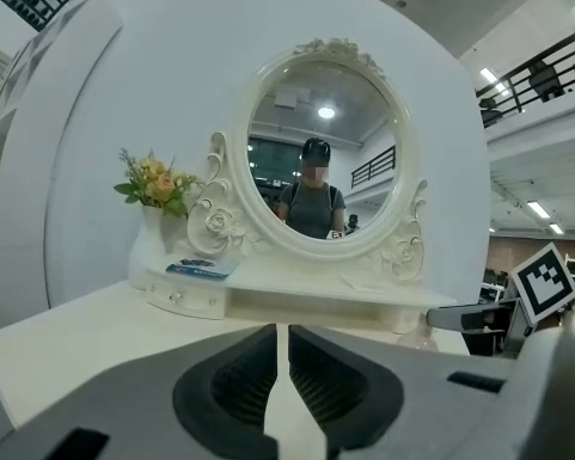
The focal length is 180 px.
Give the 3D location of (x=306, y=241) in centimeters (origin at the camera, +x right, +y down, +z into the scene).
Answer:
(4.6, 2.9, 43.4)

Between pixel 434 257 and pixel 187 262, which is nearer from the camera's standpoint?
pixel 187 262

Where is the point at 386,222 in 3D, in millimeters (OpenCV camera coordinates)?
(262, -21, 446)

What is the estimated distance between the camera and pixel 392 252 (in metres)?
0.453

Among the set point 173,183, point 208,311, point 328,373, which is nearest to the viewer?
point 328,373

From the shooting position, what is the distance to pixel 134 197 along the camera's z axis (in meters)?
0.321

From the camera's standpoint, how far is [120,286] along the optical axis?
32.4 cm

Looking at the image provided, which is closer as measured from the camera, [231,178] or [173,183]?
[173,183]

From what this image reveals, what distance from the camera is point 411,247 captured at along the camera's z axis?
0.458m

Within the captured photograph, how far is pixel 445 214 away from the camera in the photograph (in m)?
0.493

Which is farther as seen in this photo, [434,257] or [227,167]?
[434,257]

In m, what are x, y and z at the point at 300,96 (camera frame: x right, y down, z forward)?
(0.041, -0.398, 0.471)

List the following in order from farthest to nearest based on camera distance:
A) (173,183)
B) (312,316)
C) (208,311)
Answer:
(312,316), (173,183), (208,311)

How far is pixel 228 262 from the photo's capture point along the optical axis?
1.337ft

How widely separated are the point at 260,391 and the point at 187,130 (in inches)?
22.57

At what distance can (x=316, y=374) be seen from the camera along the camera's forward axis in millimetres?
73

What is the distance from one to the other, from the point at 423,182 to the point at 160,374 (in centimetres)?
63.4

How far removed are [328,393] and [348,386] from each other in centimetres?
1.8

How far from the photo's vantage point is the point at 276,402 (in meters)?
0.157

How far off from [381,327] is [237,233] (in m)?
0.421

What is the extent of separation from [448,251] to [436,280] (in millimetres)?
108

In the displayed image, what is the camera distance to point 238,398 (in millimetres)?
56

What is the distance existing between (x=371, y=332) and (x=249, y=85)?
2.277 ft
